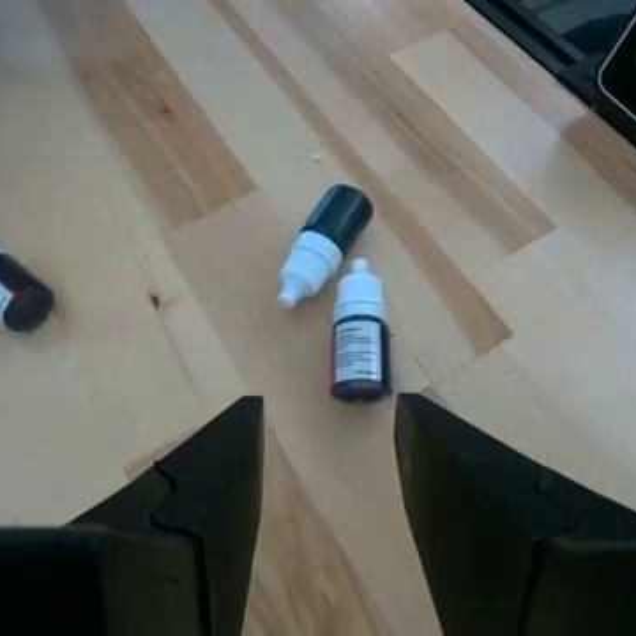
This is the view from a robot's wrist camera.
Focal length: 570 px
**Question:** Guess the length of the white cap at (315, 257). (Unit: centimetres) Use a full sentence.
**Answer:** From one end to the other, the white cap at (315, 257) is roughly 2.6 cm.

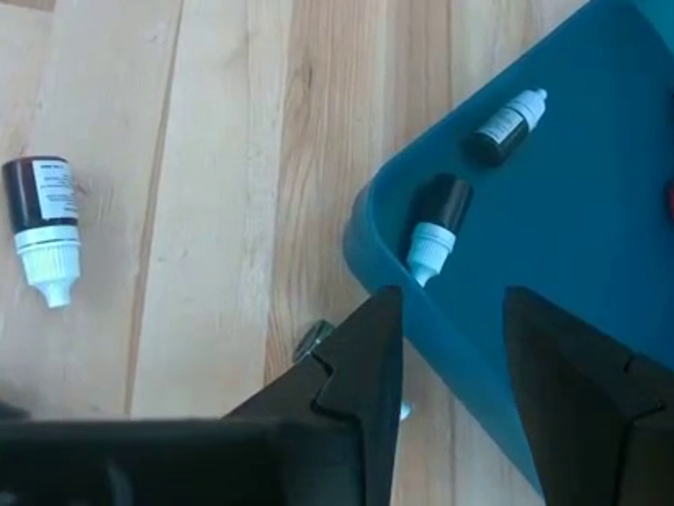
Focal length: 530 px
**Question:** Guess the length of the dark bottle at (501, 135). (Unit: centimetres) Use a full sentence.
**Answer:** From one end to the other, the dark bottle at (501, 135) is roughly 4.8 cm.

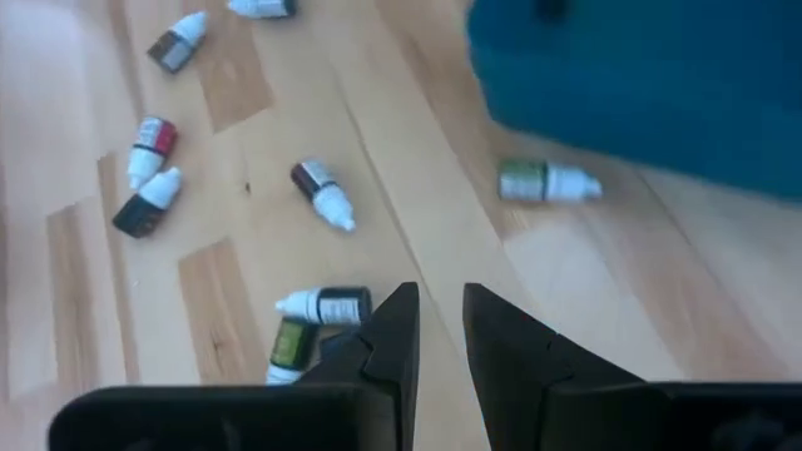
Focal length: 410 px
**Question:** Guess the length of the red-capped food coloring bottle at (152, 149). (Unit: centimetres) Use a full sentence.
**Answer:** From one end to the other, the red-capped food coloring bottle at (152, 149) is roughly 4.6 cm.

